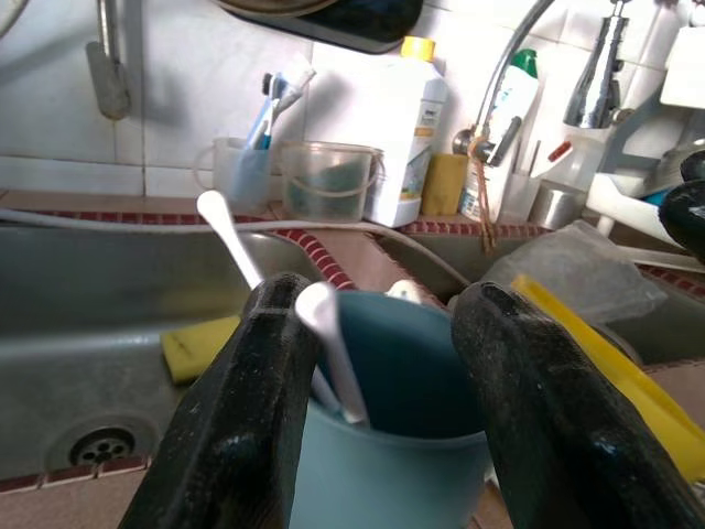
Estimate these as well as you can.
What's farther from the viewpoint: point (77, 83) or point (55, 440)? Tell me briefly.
Point (77, 83) is more distant.
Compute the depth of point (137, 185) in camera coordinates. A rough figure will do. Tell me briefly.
It's roughly 53 centimeters from the lens.
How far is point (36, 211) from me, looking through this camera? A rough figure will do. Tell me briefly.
It's roughly 44 centimeters from the lens.
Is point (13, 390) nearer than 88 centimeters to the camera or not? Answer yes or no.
Yes
